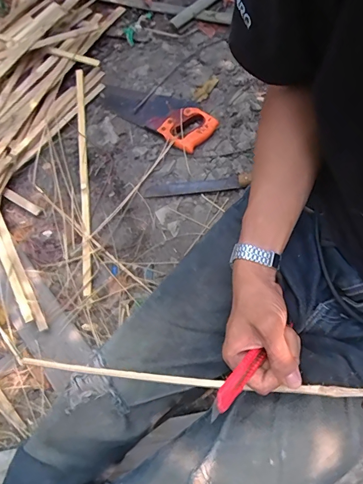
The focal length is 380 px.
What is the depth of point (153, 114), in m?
0.939
